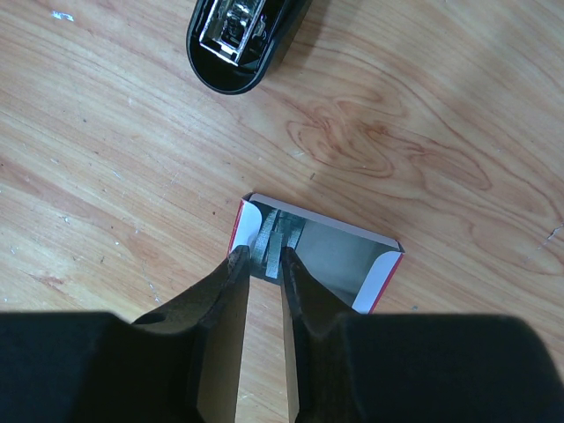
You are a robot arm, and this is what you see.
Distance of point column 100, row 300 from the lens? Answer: In camera coordinates, point column 100, row 300 has a depth of 205 mm.
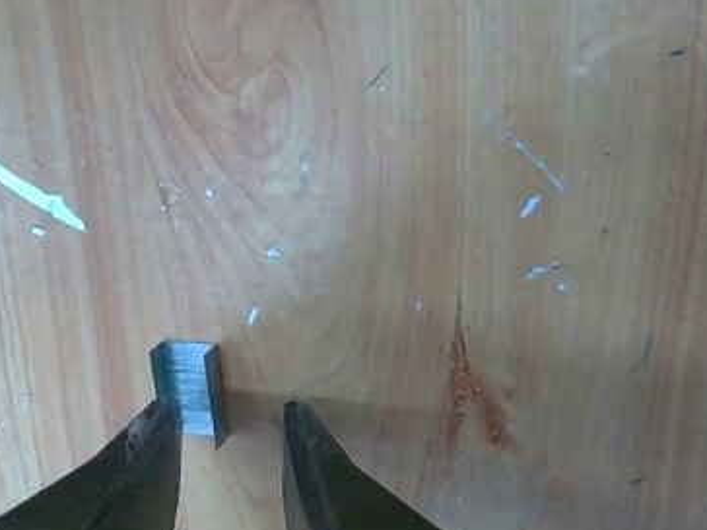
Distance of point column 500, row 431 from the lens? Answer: In camera coordinates, point column 500, row 431 has a depth of 138 mm.
